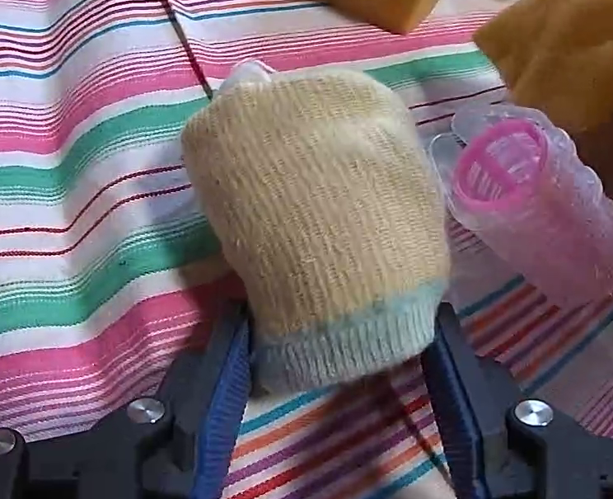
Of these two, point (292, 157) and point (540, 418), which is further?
point (292, 157)

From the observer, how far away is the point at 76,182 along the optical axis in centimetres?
14.8

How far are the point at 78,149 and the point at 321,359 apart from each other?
0.345 ft

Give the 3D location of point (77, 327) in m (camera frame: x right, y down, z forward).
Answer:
(-0.062, 0.023, 0.128)

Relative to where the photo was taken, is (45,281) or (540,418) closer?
(540,418)

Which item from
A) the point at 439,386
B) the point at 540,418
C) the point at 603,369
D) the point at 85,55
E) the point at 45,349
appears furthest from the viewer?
the point at 85,55

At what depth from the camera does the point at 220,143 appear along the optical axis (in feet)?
0.369

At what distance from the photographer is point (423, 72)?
203mm

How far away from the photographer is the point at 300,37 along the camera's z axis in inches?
7.70

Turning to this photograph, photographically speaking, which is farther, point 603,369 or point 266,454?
point 603,369

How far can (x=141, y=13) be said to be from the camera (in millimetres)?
181

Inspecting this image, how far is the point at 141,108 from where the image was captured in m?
0.158

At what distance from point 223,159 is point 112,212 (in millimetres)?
49

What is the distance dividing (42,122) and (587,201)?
17.6cm

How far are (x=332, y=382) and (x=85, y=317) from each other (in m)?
0.070

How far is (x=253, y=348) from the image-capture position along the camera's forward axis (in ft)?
0.378

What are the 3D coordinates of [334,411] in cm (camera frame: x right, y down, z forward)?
(0.6, 4.1, 12.4)

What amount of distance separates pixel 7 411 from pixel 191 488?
0.069 meters

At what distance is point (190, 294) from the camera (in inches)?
5.23

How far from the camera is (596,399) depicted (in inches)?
5.50

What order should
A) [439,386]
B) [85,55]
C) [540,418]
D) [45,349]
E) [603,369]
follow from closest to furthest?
[540,418] → [439,386] → [45,349] → [603,369] → [85,55]

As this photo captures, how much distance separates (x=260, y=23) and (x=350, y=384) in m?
0.148

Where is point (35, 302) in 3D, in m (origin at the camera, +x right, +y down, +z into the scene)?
(-0.075, 0.017, 0.127)
